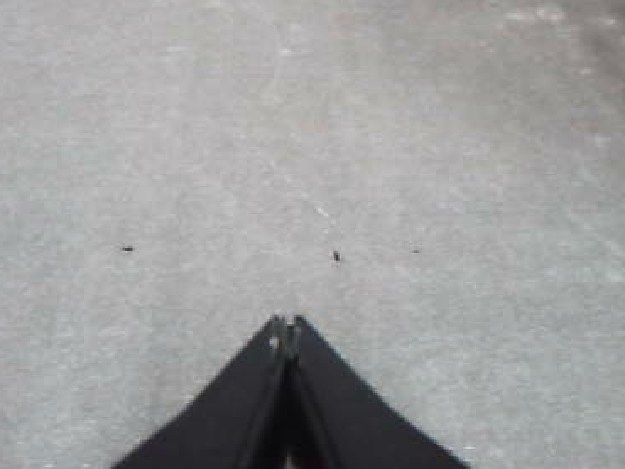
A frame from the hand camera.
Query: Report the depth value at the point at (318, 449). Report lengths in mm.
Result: 91 mm
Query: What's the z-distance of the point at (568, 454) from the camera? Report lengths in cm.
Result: 22.1 cm
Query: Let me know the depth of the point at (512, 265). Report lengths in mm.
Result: 271 mm
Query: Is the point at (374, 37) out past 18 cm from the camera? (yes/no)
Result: yes
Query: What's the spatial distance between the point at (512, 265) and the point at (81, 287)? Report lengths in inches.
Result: 5.8 in
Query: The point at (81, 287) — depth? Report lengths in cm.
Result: 25.2 cm
